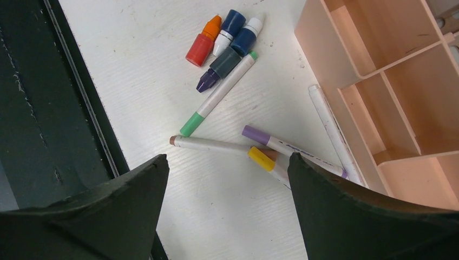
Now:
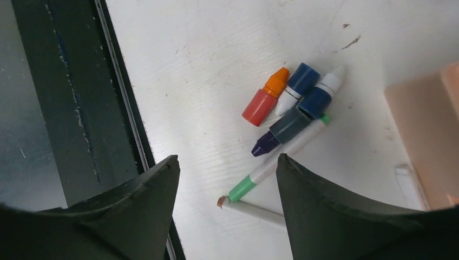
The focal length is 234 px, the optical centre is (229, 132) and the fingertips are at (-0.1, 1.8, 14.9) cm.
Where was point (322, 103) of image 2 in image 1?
[249, 40]
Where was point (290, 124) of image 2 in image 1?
[227, 59]
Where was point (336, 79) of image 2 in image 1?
[258, 21]
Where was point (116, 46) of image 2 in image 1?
[58, 10]
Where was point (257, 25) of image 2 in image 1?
out of view
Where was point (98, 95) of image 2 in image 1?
[39, 57]
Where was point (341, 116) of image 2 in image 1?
[266, 53]
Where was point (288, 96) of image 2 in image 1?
[222, 37]
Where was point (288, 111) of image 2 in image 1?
[224, 50]
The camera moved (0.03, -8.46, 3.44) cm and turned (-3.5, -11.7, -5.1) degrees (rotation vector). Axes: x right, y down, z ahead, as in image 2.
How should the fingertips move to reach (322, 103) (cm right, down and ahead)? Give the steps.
Match in image 1: (249, 40)
Lens distortion: small
Without the rotation = (249, 40) rotated by (3.5, 11.7, 5.1) degrees = (309, 23)
Parallax in y = 23 − 103 = -80 px
Pixels from centre = 23 − 132 = -109 px
Depth = (focal length × move down − pixels from centre × move ahead) / parallax = (234 × (-8.46) − (-109) × 3.44) / (-80) = (-1979.64 − (-374.96)) / (-80) = -1604.68 / (-80) = 20.1 cm
Right of the camera = (x − centre x) × depth / focal length = (322 − 229) × 20.1 / 234 = 8.0 cm
Down from the camera = (y − centre y) × depth / focal length = (103 − 132) × 20.1 / 234 = -2.5 cm
From the fingertips = (right, down, depth) − fingertips = (8.0, -2.5, 20.1) − (-0.1, 1.8, 14.9) = (8.1, -4.3, 5.2) cm
Between the fingers? no
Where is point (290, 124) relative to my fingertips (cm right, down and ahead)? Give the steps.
Match in image 1: (227, 59)
Lens distortion: small
Without the rotation = (227, 59) rotated by (3.5, 11.7, 5.1) degrees = (283, 43)
Parallax in y = 43 − 124 = -81 px
Pixels from centre = 43 − 132 = -89 px
Depth = (focal length × move down − pixels from centre × move ahead) / parallax = (234 × (-8.46) − (-89) × 3.44) / (-81) = (-1979.64 − (-306.16)) / (-81) = -1673.48 / (-81) = 20.7 cm
Right of the camera = (x − centre x) × depth / focal length = (290 − 229) × 20.7 / 234 = 5.4 cm
Down from the camera = (y − centre y) × depth / focal length = (124 − 132) × 20.7 / 234 = -0.7 cm
From the fingertips = (right, down, depth) − fingertips = (5.4, -0.7, 20.7) − (-0.1, 1.8, 14.9) = (5.5, -2.5, 5.8) cm
Between the fingers? no
